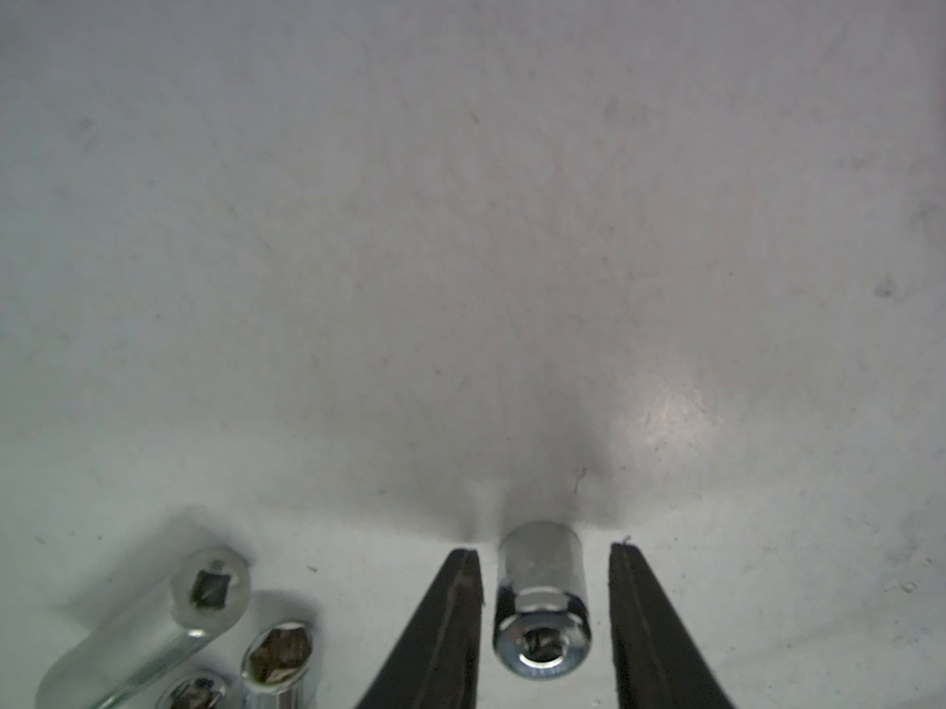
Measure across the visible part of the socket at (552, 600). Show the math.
Physical size: about 1.8 cm
Opposite edges: (497, 600), (585, 600)
Size in the image = 585 - 497 = 88 px
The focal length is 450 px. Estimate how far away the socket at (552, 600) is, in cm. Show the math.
Distance from the camera = focal length * physical size / size in the image = 450 * 1.8 / 88 = 9.2 cm
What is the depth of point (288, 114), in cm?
7.0
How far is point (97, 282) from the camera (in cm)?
7.8
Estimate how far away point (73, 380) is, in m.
0.085
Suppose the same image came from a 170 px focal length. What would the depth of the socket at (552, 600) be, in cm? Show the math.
Distance from the camera = focal length * physical size / size in the image = 170 * 1.8 / 88 = 3.5 cm
